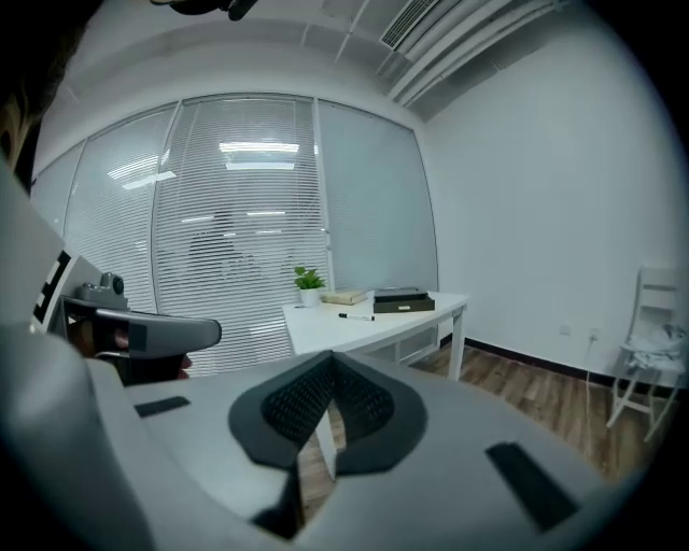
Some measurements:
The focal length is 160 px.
Prompt: Depth to the box at (405, 305), please.
Response: 57.8 centimetres

Prompt: Based on this photo, what's the distance between pixel (268, 353) and the box at (405, 305)?
Response: 80.5 centimetres

Prompt: Would pixel (446, 146) be farther from the viewpoint than pixel (223, 187)? Return a boolean.
Response: true

Prompt: Find the depth of pixel (268, 353).
Response: 85.5 centimetres

Prompt: I want to know how far pixel (197, 328) is from the camera.
Response: 10.8 centimetres

Prompt: distance from camera to pixel (432, 366)?
Response: 121.6 centimetres

Prompt: Distance of pixel (460, 141) from camera < 61 centimetres? Return a boolean.
Response: false

Prompt: Any idea how far pixel (460, 141) is from pixel (446, 146)?
Response: 15.5 centimetres

